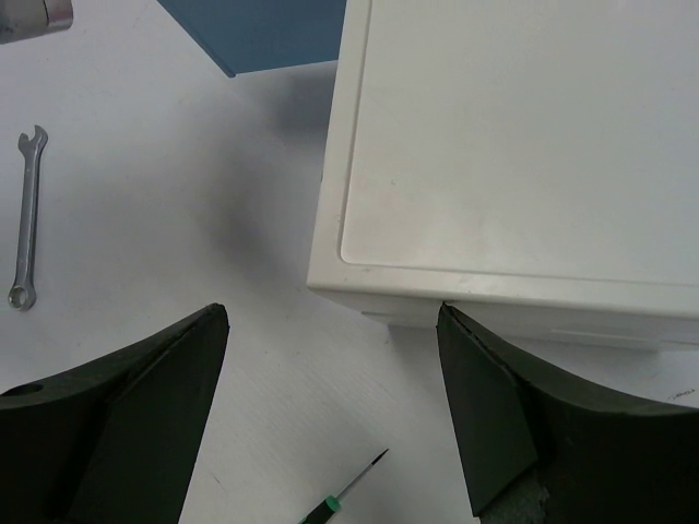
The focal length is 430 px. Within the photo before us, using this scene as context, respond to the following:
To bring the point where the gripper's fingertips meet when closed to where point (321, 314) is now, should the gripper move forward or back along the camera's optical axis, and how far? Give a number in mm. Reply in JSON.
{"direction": "forward", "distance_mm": 164}

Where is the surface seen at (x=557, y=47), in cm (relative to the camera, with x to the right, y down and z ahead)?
(7.2, -7.7, 14.7)

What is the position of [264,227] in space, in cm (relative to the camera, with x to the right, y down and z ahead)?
(-6.8, -3.3, 34.1)

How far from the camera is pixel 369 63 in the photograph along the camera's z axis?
16.3cm

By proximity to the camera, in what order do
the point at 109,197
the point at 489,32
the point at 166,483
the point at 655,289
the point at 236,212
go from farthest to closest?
the point at 109,197 → the point at 236,212 → the point at 489,32 → the point at 655,289 → the point at 166,483

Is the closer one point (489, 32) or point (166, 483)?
point (166, 483)

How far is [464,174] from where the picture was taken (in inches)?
5.74

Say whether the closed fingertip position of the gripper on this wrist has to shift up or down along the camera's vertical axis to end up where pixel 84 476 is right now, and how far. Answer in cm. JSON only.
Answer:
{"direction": "down", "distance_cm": 1.8}

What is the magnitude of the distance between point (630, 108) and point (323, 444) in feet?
0.84

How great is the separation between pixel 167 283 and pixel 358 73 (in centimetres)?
26.0

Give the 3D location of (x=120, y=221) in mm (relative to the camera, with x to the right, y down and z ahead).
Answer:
(-205, -42, 379)

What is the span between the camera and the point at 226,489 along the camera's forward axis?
0.30m

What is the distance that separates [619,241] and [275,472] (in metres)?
0.26

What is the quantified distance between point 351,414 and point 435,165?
0.20 m

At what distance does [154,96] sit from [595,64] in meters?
0.39

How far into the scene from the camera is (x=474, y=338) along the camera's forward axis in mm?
110

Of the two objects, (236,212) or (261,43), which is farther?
(236,212)

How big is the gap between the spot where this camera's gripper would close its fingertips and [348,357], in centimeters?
15.9

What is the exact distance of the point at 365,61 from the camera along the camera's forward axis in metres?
0.16

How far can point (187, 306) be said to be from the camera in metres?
0.34

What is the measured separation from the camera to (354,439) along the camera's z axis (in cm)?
28.9

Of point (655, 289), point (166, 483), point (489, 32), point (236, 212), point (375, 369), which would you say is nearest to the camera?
point (166, 483)

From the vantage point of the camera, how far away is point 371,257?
0.15 metres

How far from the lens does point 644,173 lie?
13.1cm

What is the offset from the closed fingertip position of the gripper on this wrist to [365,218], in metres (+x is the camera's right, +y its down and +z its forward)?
(0.012, -0.034, 0.001)

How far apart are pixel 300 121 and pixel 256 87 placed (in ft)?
0.19

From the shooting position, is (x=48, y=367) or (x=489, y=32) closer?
(x=489, y=32)
